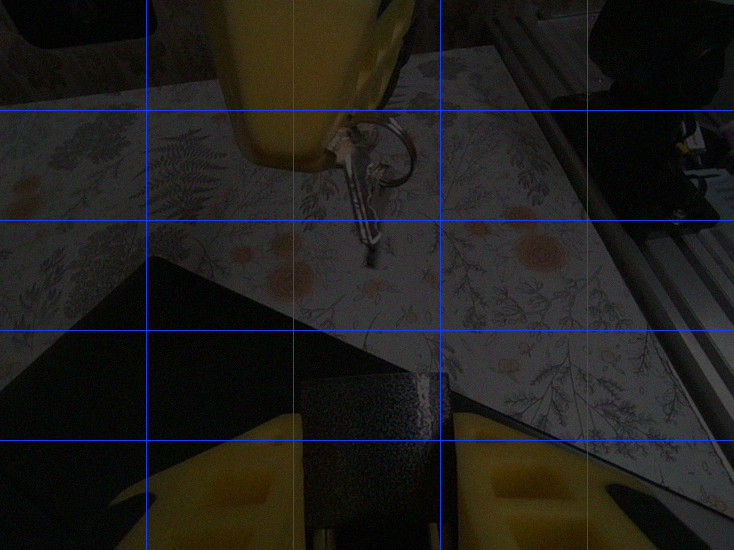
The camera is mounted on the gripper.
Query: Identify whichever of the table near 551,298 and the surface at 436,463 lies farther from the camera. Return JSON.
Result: {"answer": "table near 551,298"}
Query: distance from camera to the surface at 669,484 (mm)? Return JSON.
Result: {"answer_mm": 251}
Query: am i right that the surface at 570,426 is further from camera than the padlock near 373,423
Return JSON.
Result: {"answer": true}
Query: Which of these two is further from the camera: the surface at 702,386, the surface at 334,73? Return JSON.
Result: {"answer": "surface at 702,386"}
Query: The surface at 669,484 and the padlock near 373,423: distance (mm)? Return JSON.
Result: {"answer_mm": 253}
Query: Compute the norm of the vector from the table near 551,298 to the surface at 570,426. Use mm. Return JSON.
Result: {"answer_mm": 96}
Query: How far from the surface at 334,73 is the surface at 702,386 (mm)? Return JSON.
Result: {"answer_mm": 314}
